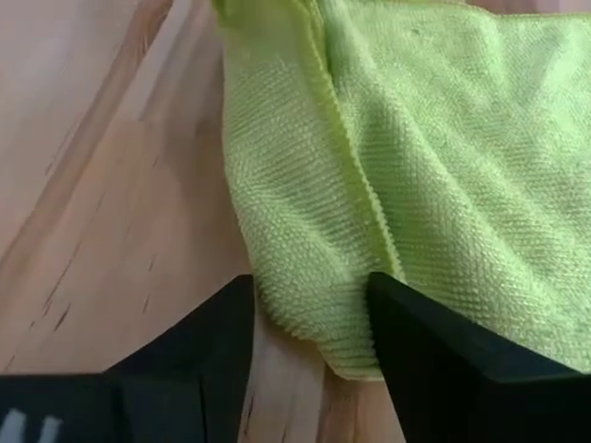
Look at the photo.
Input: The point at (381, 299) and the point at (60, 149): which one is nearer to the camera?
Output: the point at (381, 299)
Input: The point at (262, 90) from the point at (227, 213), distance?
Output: 1.6 inches
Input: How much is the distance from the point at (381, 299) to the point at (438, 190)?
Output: 1.6 inches
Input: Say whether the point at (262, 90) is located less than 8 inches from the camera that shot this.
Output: yes
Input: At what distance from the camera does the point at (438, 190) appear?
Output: 4.6 inches
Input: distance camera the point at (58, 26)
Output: 6.2 inches
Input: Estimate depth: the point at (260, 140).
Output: 4.9 inches
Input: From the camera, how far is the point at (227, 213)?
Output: 4.8 inches
